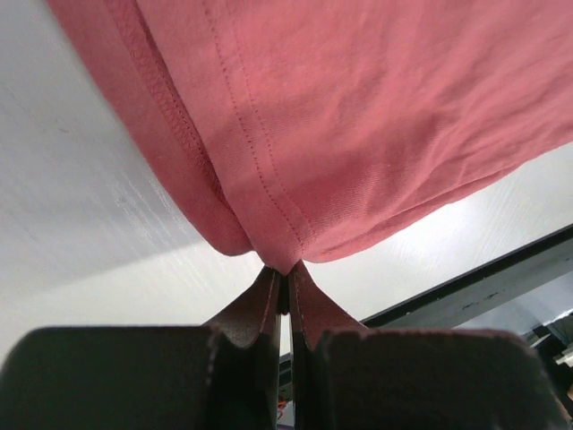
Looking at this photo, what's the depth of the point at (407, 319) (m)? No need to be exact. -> 0.37 meters
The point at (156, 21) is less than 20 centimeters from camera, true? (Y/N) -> Y
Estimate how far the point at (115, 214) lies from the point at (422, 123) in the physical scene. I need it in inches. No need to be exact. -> 5 inches
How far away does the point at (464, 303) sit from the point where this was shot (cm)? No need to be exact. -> 41 centimeters
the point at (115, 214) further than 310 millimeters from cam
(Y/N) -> N
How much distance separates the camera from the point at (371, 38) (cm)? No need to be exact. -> 11 centimeters
